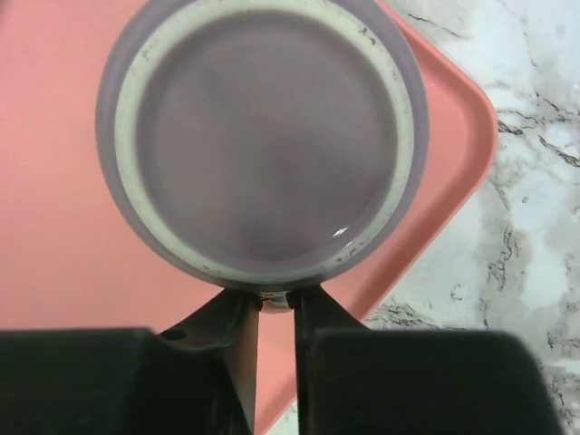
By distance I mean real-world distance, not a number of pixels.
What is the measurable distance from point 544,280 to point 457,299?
56mm

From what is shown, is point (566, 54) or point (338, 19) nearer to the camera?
point (338, 19)

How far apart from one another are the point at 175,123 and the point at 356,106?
4.6 centimetres

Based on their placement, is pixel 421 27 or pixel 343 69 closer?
pixel 343 69

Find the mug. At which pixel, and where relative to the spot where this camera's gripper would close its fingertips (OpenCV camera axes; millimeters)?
[264,146], offset (-1, -38, -58)

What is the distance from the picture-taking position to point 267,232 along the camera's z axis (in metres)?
0.097

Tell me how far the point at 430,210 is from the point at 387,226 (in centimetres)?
10.2

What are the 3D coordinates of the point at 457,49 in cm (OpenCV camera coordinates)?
(7.6, -7.8, 16.2)

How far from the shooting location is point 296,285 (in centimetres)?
10.3

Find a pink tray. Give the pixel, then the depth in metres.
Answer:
(54, 227), 0.176 metres

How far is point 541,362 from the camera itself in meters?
0.244

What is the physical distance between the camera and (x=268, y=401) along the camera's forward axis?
0.751 feet

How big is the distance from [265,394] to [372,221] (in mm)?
175

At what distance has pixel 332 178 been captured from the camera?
0.307ft

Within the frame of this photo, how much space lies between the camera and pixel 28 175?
0.542ft

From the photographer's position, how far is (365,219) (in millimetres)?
96

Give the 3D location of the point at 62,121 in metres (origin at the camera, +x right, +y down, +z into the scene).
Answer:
(-0.103, -0.044, 0.158)

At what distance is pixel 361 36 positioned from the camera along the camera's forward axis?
0.083m

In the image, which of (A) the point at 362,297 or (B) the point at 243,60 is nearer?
(B) the point at 243,60
